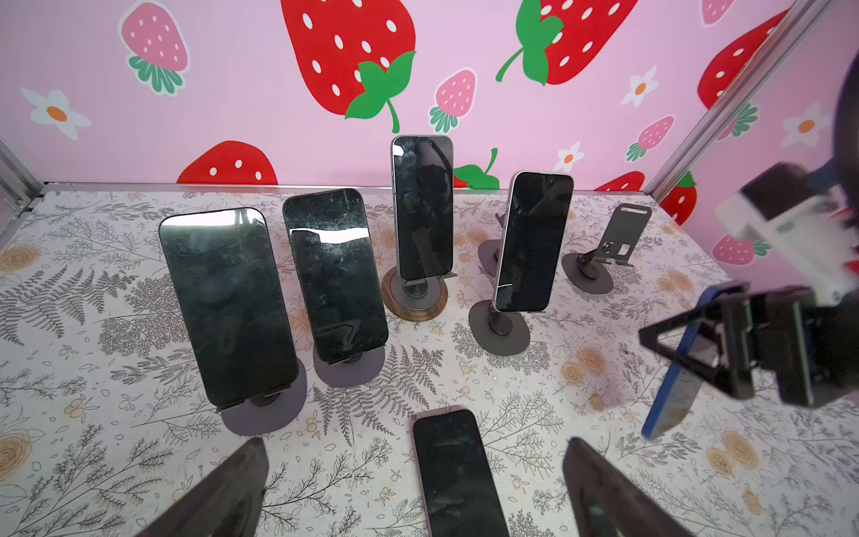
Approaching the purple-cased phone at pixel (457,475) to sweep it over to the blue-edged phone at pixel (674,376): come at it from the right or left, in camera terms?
left
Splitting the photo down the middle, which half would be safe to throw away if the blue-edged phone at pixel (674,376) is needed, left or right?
left
